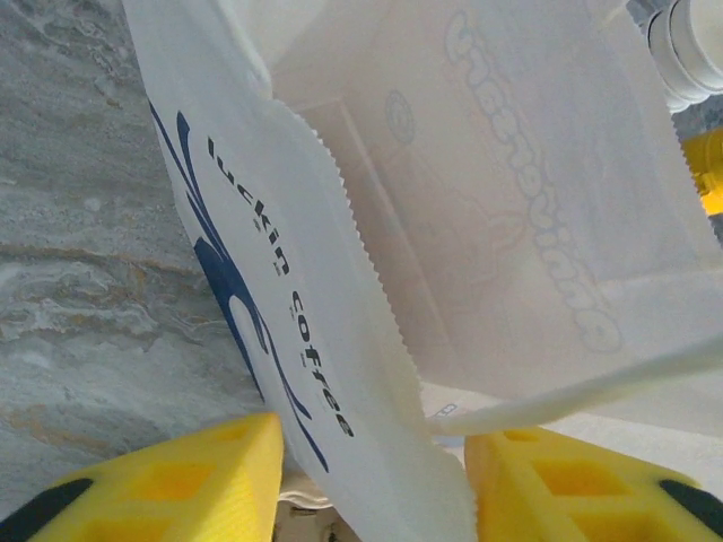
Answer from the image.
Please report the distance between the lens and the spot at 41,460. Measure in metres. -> 0.293 metres
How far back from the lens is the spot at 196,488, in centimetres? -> 7.2 centimetres
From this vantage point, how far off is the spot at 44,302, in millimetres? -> 307 millimetres
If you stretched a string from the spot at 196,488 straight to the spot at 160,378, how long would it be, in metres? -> 0.287 metres
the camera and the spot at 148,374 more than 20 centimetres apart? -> Yes
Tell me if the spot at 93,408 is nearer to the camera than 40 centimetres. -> Yes
